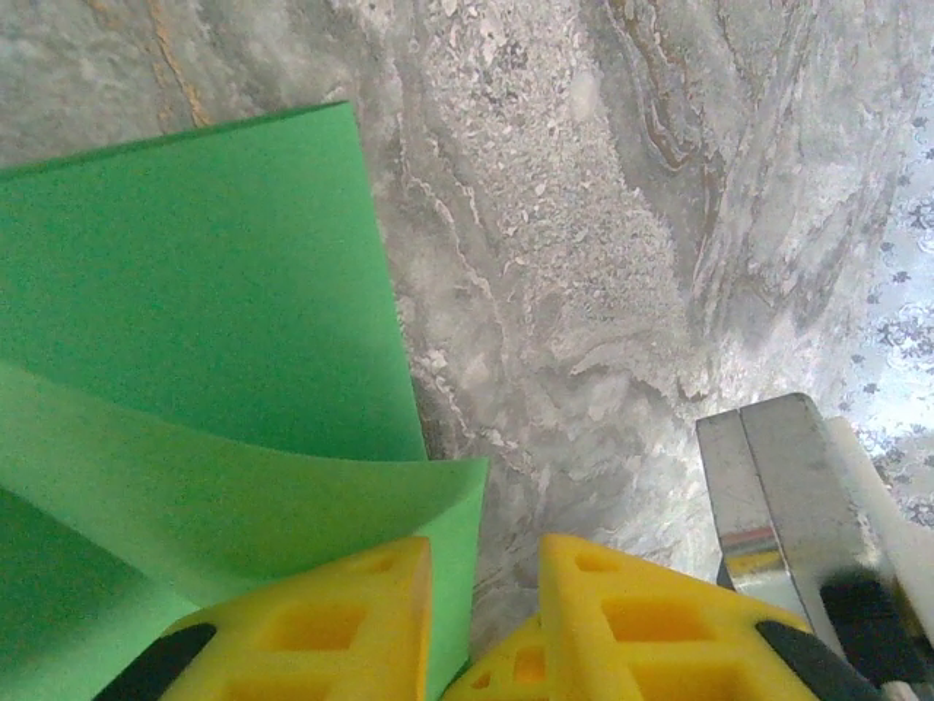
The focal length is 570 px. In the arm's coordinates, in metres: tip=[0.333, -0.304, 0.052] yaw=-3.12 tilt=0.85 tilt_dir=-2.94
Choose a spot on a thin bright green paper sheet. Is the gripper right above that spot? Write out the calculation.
Thin bright green paper sheet: at (199, 327)
Where the gripper would land: (351, 489)
Offset right in the image: about -0.028 m
Offset up in the image: about 0.042 m
Image right, in the arm's axes = (cos(yaw), sin(yaw)) = (cos(-3.12), sin(-3.12)) = (-1.000, -0.022)
Image up, in the arm's axes = (-sin(yaw), cos(yaw)) = (0.022, -1.000)
Move = offset right * image right + offset up * image up = -0.028 * (-1.000, -0.022) + 0.042 * (0.022, -1.000) = (0.029, -0.041) m
Goal = tip + move = (0.333, -0.304) + (0.029, -0.041) = (0.362, -0.345) m
Length of the move = sqrt(0.029^2 + (-0.041)^2) = 0.050 m
Lined up (within 0.02 m)? 0.050 >= 0.02, so no
